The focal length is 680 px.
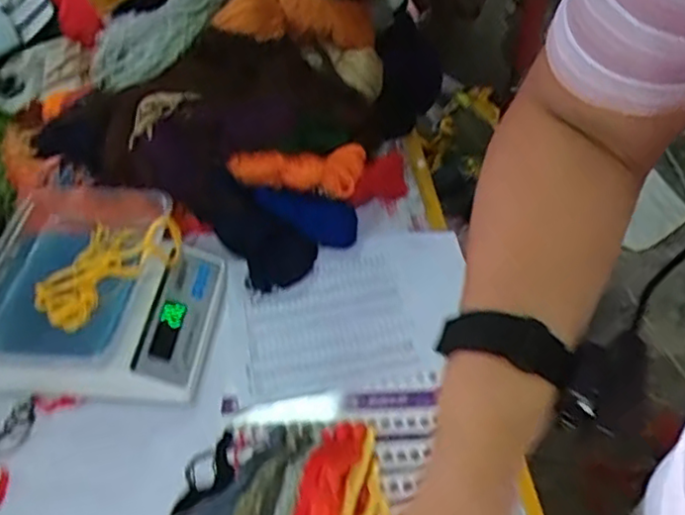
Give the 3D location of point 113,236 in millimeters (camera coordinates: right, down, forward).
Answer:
(-282, -26, 842)

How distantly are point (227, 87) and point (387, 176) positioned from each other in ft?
0.802

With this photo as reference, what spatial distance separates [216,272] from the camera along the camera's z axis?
0.855 m

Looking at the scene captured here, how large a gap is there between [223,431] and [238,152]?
35.8cm

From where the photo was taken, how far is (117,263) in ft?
2.663

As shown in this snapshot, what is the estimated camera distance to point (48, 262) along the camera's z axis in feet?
2.956

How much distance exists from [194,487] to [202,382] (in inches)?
4.63

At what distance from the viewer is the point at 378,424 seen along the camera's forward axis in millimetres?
716

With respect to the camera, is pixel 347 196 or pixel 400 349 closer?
pixel 400 349

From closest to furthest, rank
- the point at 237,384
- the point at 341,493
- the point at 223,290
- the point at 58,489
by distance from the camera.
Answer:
the point at 341,493, the point at 58,489, the point at 237,384, the point at 223,290

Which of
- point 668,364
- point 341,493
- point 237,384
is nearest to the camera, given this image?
point 341,493

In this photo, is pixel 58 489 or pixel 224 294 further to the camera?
pixel 224 294

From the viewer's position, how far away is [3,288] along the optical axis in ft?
2.846

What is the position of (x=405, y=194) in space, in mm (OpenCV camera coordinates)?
(89, -89, 968)

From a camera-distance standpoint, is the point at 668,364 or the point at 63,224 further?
the point at 668,364

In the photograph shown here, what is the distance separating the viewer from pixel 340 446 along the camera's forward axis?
679 millimetres

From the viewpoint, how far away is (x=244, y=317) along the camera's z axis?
2.755 ft

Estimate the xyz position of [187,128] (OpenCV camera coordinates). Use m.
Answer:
(-0.199, -0.166, 0.880)

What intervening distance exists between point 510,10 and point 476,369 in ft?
3.566

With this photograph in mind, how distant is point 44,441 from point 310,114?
501mm

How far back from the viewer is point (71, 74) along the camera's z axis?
3.798 feet

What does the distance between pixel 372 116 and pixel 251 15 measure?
8.08 inches

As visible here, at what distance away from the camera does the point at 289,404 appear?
0.739 meters
